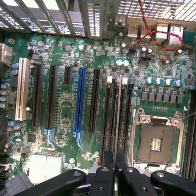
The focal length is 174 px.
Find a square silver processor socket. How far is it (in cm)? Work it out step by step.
Pixel: (156, 143)
Endpoints: (130, 135), (182, 140)
Apparent span = √((182 - 130)² + (140 - 135)²) = 52 px
Physical span ≈ 7.7 cm
Depth = focal length · physical span / apparent span = 174 · 7.7 / 52 = 25.8 cm
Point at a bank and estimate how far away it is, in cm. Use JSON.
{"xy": [126, 119], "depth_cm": 24.9}
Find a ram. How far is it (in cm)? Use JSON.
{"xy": [116, 123], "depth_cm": 24.8}
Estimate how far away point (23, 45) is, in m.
0.24
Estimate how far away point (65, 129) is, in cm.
25.1
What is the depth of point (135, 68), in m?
0.25
